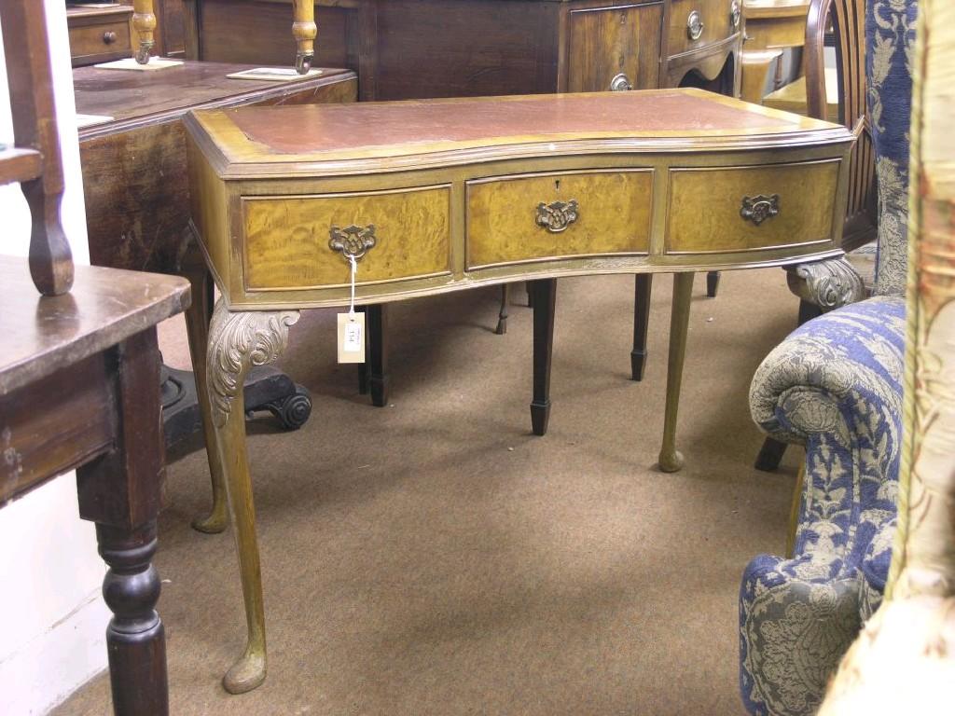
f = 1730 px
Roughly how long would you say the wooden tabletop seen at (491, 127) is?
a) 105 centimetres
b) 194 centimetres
a)
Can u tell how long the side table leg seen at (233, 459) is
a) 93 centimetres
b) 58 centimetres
b)
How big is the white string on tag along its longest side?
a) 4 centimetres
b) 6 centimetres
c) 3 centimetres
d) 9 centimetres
d)
